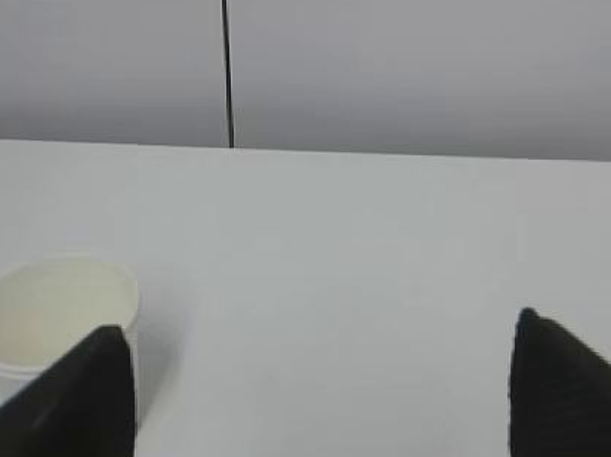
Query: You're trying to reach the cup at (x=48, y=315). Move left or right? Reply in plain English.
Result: Looks like left.
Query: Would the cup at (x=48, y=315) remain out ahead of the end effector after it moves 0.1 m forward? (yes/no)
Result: Yes.
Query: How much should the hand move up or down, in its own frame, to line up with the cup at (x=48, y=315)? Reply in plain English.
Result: Shift 0.120 m down.
